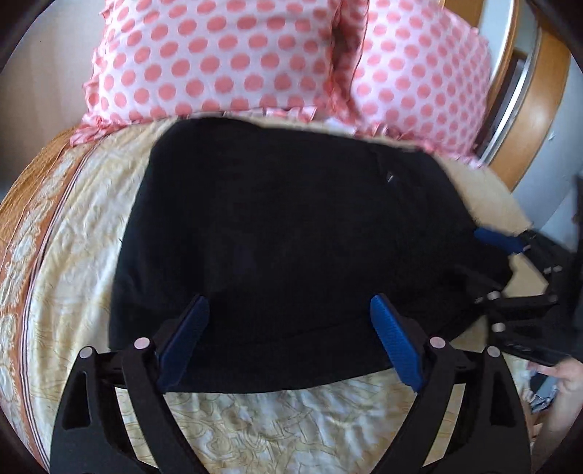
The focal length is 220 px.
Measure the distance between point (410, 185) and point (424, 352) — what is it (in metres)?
0.178

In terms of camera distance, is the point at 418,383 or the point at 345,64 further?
the point at 345,64

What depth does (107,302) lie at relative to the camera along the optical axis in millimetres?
108

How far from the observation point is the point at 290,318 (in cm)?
11.6

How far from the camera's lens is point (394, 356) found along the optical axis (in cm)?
7.7

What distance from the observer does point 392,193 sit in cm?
18.3

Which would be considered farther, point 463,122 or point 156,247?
point 463,122

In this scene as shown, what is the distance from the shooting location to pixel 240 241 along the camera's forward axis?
0.134 metres

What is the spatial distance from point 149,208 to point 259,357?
120 millimetres

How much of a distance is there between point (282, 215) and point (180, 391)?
0.417 ft

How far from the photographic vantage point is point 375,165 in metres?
0.206

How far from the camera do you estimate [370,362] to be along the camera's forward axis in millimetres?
107

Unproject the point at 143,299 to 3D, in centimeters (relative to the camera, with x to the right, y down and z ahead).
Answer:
(-8.3, 3.4, 10.2)

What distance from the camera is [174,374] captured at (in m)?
0.062

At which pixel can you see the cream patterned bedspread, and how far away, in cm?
[254,419], 8.9 cm

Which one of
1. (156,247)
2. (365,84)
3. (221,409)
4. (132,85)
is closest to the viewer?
(221,409)

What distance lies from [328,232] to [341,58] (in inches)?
15.86

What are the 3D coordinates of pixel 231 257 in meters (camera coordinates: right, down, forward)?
(-0.035, 0.011, 0.128)

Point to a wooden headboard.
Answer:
(528, 109)
